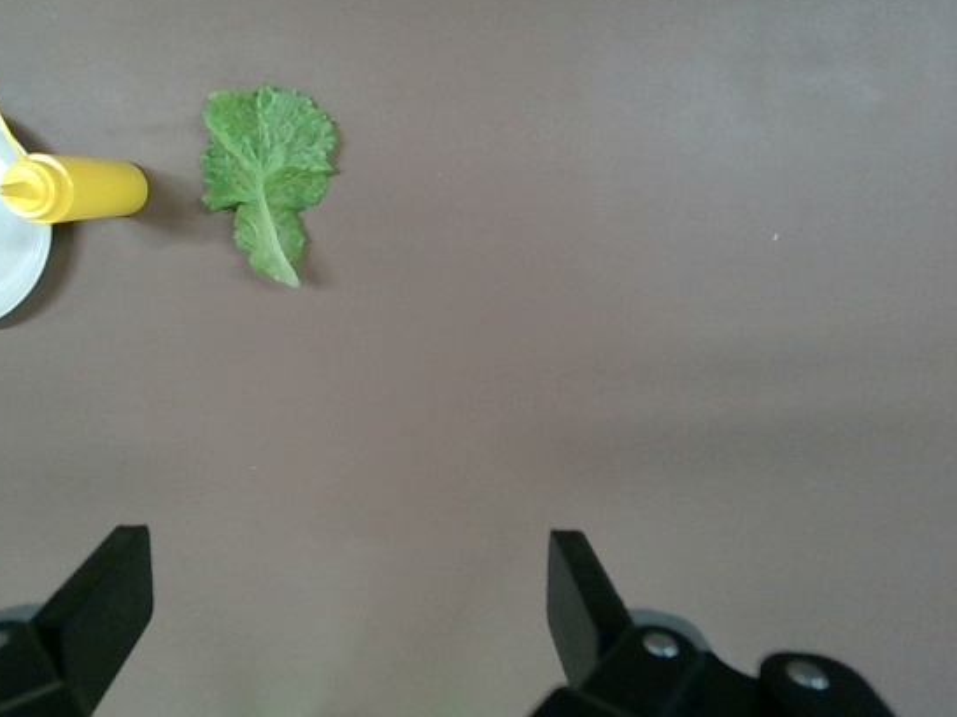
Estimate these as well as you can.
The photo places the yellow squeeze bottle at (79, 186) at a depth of 47.3 cm.
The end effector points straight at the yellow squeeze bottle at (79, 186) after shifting 21.1 cm to the left and 10.2 cm up.
